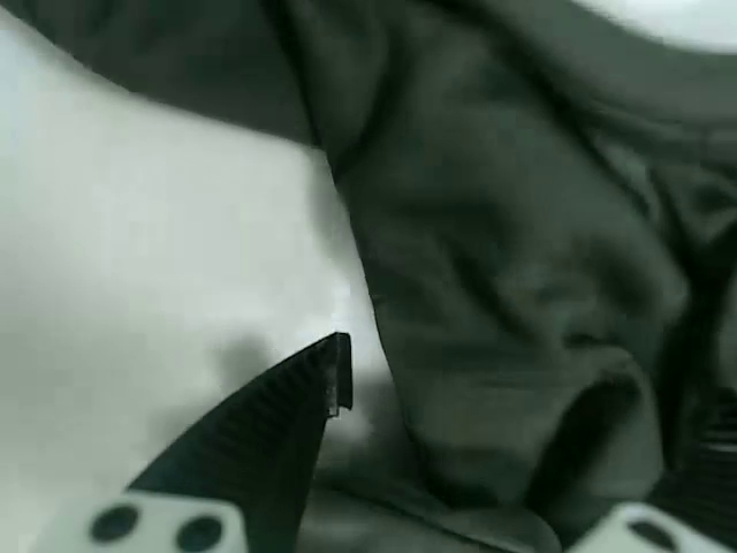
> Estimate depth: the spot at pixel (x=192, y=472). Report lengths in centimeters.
approx. 8.5 centimeters
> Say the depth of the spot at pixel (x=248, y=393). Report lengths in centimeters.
approx. 10.7 centimeters
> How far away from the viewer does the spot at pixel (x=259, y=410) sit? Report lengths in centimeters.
approx. 10.2 centimeters
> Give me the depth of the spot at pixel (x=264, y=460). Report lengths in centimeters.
approx. 9.0 centimeters
